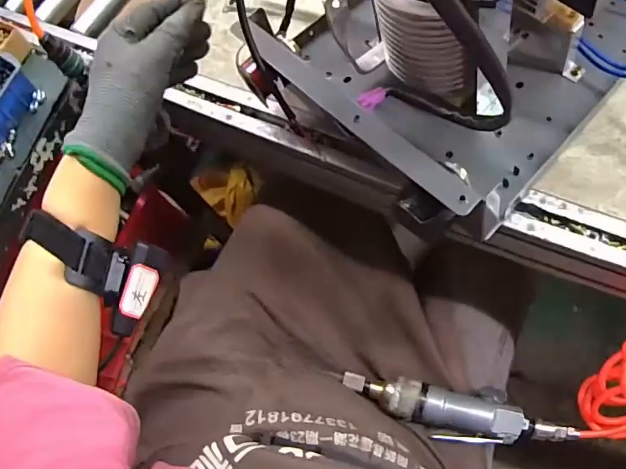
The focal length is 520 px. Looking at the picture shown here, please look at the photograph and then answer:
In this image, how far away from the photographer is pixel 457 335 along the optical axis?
0.510m

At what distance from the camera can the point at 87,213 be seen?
1.042 ft

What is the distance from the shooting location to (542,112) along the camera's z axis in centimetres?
41.1

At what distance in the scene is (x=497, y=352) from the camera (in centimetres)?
50.2

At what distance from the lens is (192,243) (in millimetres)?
935

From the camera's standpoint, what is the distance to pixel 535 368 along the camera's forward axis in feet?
3.549

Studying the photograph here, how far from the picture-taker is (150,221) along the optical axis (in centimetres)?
82.9

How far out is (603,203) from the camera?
0.376 m

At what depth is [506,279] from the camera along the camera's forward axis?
1.768ft
